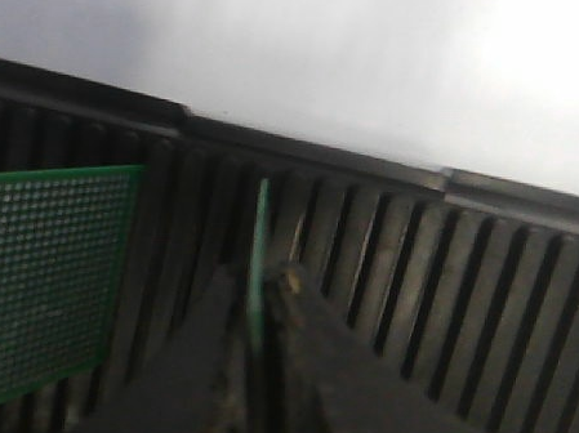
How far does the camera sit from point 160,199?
167 millimetres

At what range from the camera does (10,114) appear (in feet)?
0.526

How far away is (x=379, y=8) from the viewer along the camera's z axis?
19.4 cm

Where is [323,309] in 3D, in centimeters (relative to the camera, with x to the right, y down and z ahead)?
(0.5, 1.5, 10.4)

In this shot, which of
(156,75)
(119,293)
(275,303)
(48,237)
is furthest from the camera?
(156,75)

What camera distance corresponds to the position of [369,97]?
19.9cm

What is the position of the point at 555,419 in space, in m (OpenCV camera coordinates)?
(0.073, 0.056, 0.187)

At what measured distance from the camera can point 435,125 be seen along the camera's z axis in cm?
20.2

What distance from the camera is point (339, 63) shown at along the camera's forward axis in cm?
19.6

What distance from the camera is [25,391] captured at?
0.152 metres

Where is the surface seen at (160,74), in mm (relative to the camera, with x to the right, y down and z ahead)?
(-40, -44, 193)

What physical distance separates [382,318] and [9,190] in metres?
0.105

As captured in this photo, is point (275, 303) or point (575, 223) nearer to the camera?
point (275, 303)

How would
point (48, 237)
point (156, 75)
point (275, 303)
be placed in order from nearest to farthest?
point (275, 303) < point (48, 237) < point (156, 75)

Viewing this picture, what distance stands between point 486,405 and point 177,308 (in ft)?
0.297

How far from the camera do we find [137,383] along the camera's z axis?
75mm

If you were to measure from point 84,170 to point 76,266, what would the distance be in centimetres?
2.4

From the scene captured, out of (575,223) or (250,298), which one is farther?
(575,223)

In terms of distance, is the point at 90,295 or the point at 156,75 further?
the point at 156,75

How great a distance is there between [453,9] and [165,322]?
127 mm

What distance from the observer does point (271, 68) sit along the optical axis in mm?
195

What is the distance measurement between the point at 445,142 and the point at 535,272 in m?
0.049

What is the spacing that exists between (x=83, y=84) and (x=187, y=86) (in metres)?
0.033
